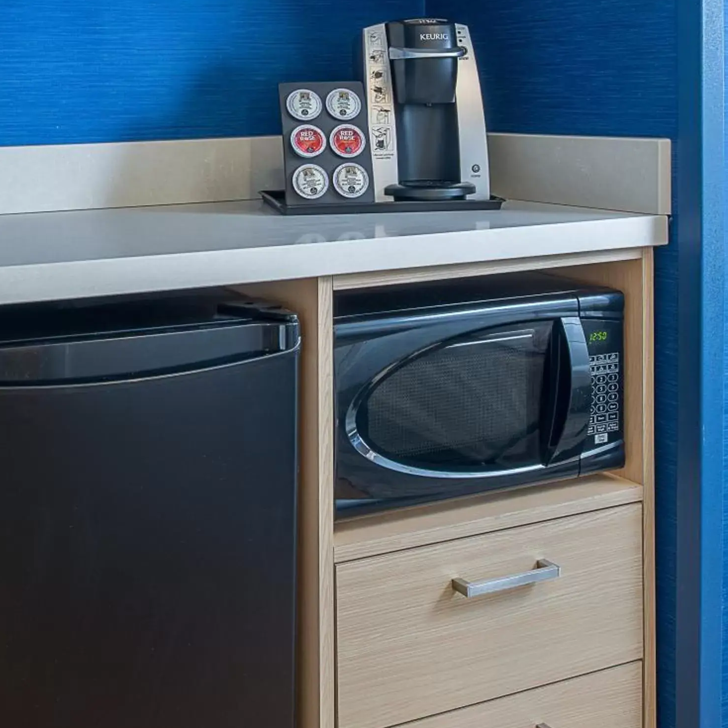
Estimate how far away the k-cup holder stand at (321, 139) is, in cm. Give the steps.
Edges: (327, 81), (326, 211)
Physical size ≈ 18.8 cm
Size in the image = √((327 − 326)² + (211 − 81)²) = 130 px
Focal length ≈ 1310 px
Distance from the camera = focal length × physical size / size in the image = 1310 × 18.8 / 130 = 189.4 cm
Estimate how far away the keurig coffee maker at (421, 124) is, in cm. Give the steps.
Edges: (416, 18), (435, 202)
Physical size ≈ 27.4 cm
Size in the image = √((435 − 416)² + (202 − 18)²) = 185 px
Distance from the camera = focal length × physical size / size in the image = 1310 × 27.4 / 185 = 194.0 cm
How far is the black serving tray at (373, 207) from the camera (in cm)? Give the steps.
Edges: (263, 202), (498, 210)
Physical size ≈ 33.8 cm
Size in the image = √((498 − 263)² + (210 − 202)²) = 235 px
Distance from the camera = focal length × physical size / size in the image = 1310 × 33.8 / 235 = 188.4 cm
